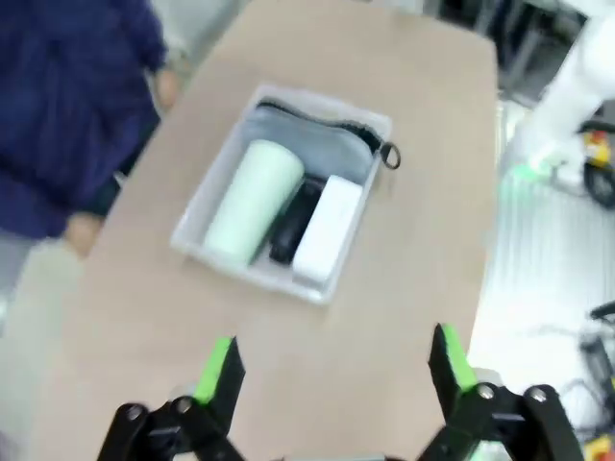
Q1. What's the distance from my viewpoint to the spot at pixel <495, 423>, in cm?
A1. 8.4 cm.

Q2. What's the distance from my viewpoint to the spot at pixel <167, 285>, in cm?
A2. 47.8 cm.

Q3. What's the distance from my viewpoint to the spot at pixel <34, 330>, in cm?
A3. 133.6 cm.

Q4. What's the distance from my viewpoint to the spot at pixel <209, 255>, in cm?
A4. 43.1 cm.

